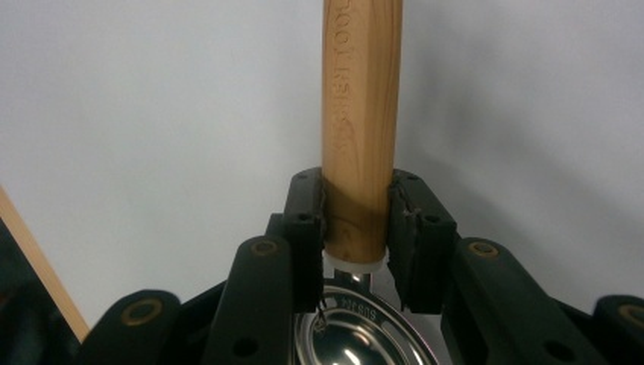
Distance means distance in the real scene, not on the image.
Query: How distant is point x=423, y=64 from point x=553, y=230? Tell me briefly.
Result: Roughly 3 inches in a straight line.
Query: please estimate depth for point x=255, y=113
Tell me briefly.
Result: It's roughly 6 inches from the lens.
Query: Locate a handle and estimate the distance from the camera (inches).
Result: x=362, y=123, 3 inches
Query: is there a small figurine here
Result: No.
